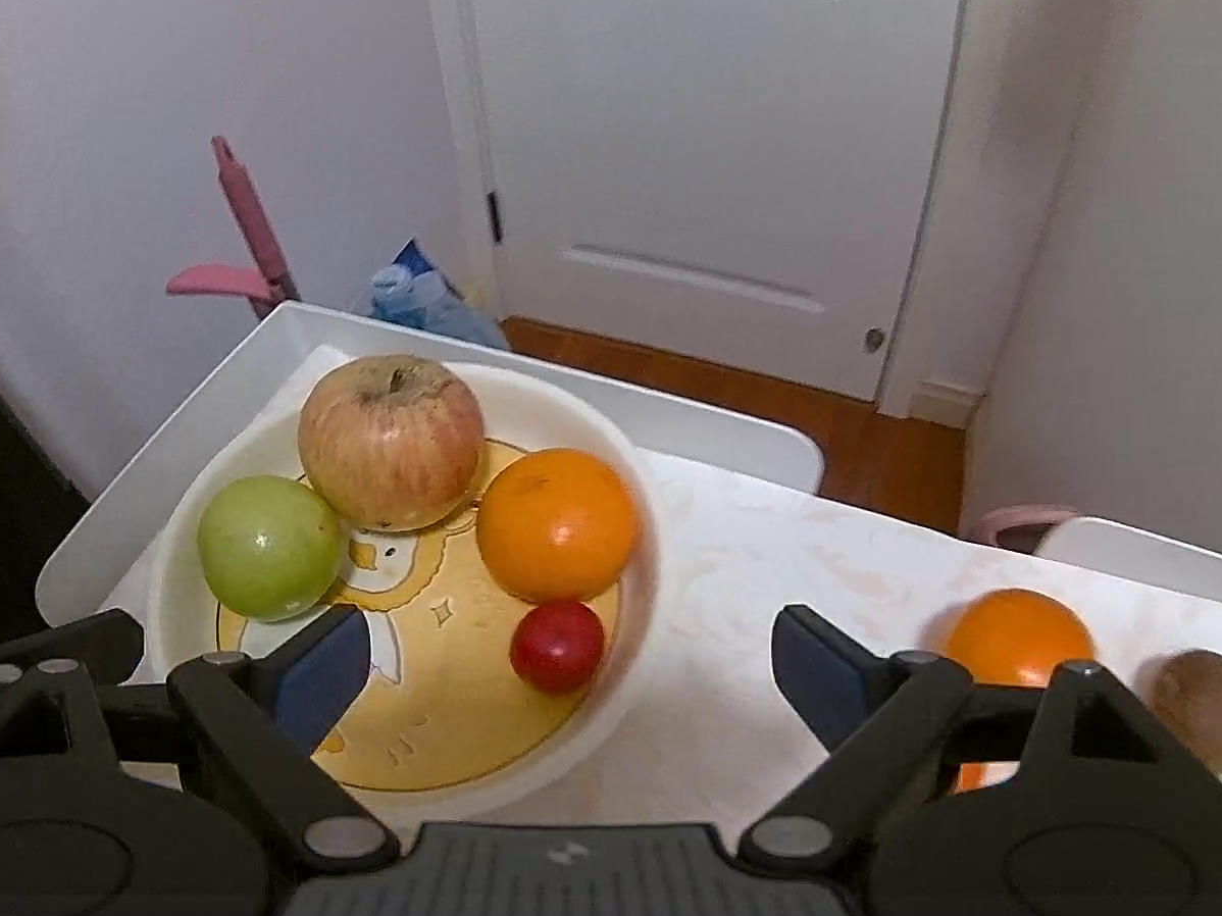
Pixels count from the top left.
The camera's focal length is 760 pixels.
Determine which object is narrower in real life: the small red fruit at (557, 645) or the orange at (557, 524).
Answer: small red fruit
If the green fruit at (268, 539) were picked up and set down at the small red fruit at (557, 645), which way would it have moved across the image: left or right?
Answer: right
Is the green fruit at (268, 539) sitting left or right of the kiwi in the photo?
Answer: left
relative to the kiwi, is the orange at (557, 524) down or up in the photo
Answer: up
To put the green fruit at (268, 539) where the orange at (557, 524) is, should it go right or left in the photo?
Answer: right
